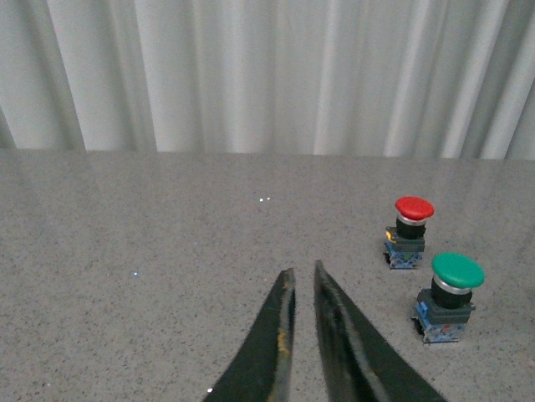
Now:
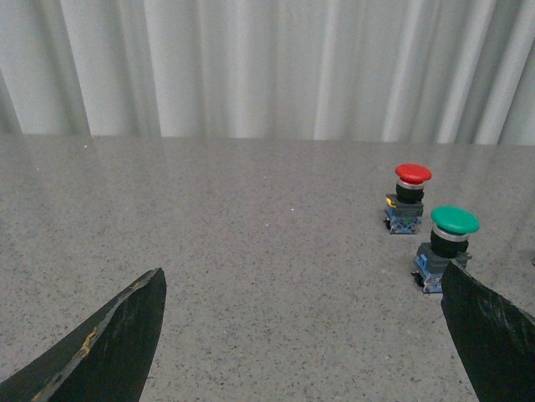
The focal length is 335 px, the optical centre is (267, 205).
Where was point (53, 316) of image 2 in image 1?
[31, 371]
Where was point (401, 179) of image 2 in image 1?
[402, 214]
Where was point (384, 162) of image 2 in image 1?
[386, 181]
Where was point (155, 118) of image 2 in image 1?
[151, 133]
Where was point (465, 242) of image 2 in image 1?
[468, 294]
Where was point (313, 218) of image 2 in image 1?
[310, 249]
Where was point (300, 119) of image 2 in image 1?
[299, 133]
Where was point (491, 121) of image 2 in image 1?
[498, 136]
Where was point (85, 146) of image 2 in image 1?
[79, 164]
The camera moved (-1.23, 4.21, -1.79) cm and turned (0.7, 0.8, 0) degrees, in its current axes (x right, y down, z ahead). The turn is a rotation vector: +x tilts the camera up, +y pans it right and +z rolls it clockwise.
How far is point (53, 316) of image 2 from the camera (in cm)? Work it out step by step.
Match in image 1: (31, 371)
Lens distortion: small
Without the rotation = (31, 371) rotated by (-0.7, -0.8, 0) degrees = (22, 378)
Disparity in y = 378 - 316 = 62 px
Pixels from centre = 378 - 205 = 173 px
Depth = (focal length * move down - pixels from centre * move ahead) / disparity = (335 * 4.21 - 173 * (-1.79)) / 62 = (1410.35 - (-309.67)) / 62 = 1720.02 / 62 = 27.7 cm
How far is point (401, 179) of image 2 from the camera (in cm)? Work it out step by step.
Match in image 1: (402, 214)
Lens distortion: small
Without the rotation = (402, 214) rotated by (-0.7, -0.8, 0) degrees = (397, 218)
Disparity in y = 218 - 179 = 39 px
Pixels from centre = 218 - 205 = 13 px
Depth = (focal length * move down - pixels from centre * move ahead) / disparity = (335 * 4.21 - 13 * (-1.79)) / 39 = (1410.35 - (-23.27)) / 39 = 1433.62 / 39 = 36.8 cm
